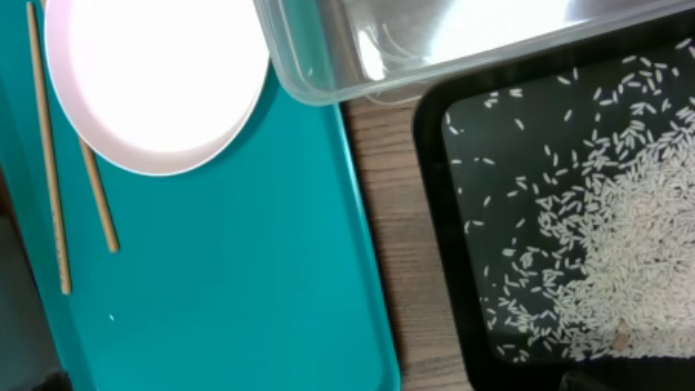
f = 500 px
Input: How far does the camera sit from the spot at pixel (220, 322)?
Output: 37.4 centimeters
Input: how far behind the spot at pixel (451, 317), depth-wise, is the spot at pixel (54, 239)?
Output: 9.2 centimeters
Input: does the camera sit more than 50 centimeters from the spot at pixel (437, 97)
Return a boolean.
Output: false
